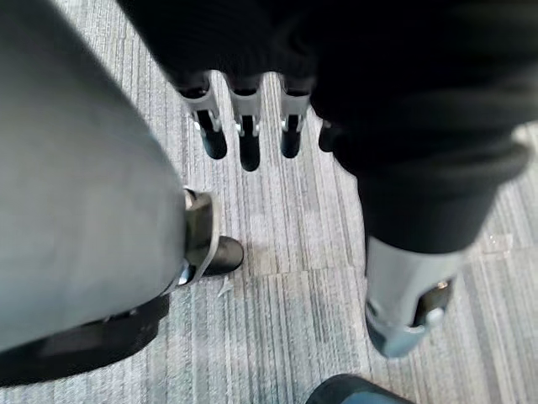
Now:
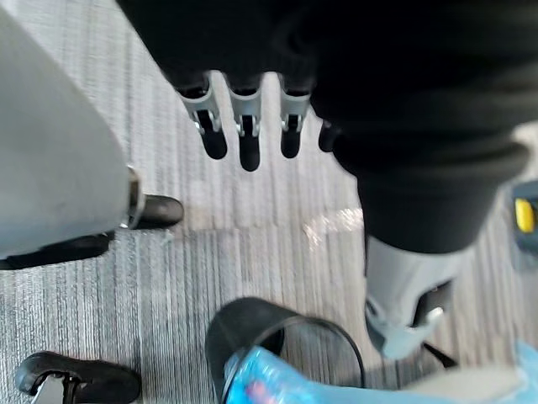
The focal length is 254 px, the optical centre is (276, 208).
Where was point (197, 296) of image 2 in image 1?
[263, 363]
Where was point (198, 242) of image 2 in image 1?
[261, 290]
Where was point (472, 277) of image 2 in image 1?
out of view
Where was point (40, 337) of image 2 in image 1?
out of view
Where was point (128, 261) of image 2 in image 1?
[182, 317]
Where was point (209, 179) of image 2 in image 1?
[270, 212]
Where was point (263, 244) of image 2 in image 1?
[339, 290]
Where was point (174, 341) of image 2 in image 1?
out of view
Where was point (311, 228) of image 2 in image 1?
hidden
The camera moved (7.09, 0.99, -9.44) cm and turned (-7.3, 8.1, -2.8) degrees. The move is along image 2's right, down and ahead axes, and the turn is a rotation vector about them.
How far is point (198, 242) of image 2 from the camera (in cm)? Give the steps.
Match in image 1: (261, 290)
Lens distortion: small
Without the rotation = (261, 290) rotated by (7.3, -8.1, 2.8) degrees = (222, 255)
Disparity in x = 222 − 198 = 24 px
Pixels from centre = 222 − 276 = -54 px
Depth = (focal length × move right − pixels from centre × move ahead) / disparity = (254 × 7.09 − (-54) × (-9.44)) / 24 = (1800.86 − 509.76) / 24 = 1291.1 / 24 = 53.8 cm
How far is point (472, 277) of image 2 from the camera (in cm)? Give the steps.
Match in image 1: out of view, so can't triangulate
Estimated depth ≈ 88.2 cm
